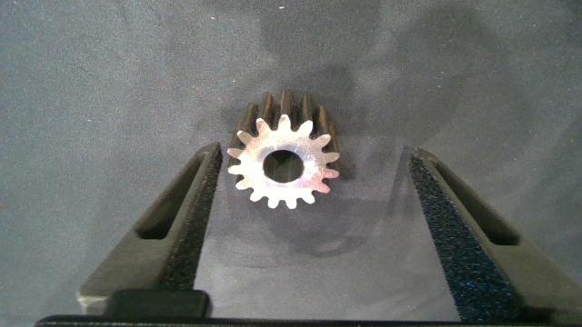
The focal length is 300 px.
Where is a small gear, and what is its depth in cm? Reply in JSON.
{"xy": [284, 145], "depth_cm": 10.6}
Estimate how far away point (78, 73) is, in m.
0.114
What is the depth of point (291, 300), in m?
0.200
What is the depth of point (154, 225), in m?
0.081
